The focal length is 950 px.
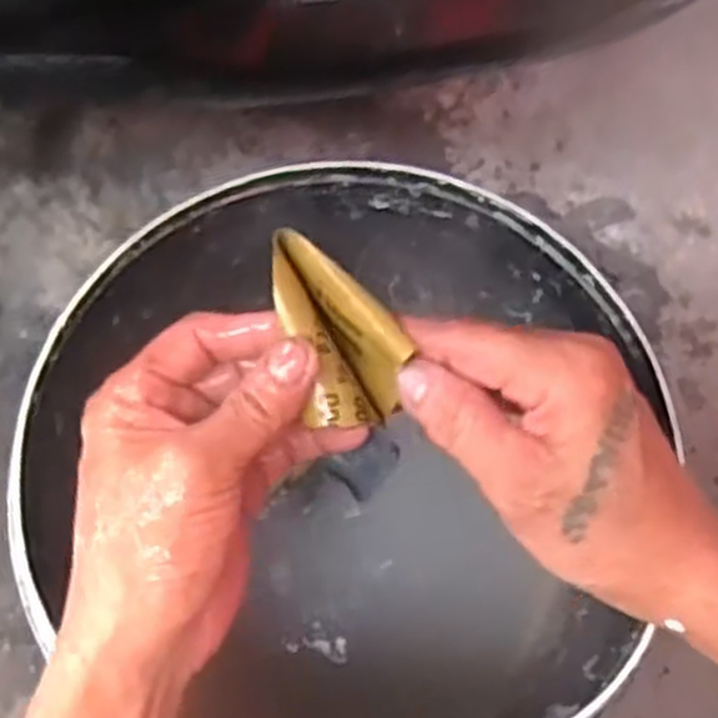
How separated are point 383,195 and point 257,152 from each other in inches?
16.55

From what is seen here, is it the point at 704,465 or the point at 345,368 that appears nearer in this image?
the point at 345,368

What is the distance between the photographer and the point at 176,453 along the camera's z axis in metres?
0.323

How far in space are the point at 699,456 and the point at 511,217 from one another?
39.5cm

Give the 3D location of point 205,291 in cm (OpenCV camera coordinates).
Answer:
(-8.3, -3.6, 50.7)

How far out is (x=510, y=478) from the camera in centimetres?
32.7

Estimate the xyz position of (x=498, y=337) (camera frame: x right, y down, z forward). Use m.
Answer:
(0.049, -0.007, 0.333)

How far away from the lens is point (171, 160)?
0.880 meters

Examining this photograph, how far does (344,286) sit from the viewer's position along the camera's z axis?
358 mm

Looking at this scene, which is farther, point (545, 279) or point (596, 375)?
point (545, 279)

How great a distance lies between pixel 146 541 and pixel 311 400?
8.0 centimetres

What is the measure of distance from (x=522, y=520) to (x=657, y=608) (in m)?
0.054

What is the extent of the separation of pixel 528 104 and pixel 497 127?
1.70 inches

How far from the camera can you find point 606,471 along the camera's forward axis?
0.314 m

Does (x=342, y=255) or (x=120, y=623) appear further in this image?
(x=342, y=255)

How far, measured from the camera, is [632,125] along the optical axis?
36.16 inches

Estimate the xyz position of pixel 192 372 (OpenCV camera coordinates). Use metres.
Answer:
(-0.064, 0.005, 0.364)

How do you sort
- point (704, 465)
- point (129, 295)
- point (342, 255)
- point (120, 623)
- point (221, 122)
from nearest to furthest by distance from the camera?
1. point (120, 623)
2. point (129, 295)
3. point (342, 255)
4. point (704, 465)
5. point (221, 122)

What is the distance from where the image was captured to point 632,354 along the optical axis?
18.34 inches

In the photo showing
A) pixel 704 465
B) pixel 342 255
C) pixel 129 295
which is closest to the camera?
pixel 129 295

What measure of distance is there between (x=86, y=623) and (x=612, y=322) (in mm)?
285

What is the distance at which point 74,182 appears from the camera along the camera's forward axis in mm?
874

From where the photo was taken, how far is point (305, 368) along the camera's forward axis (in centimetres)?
34.5
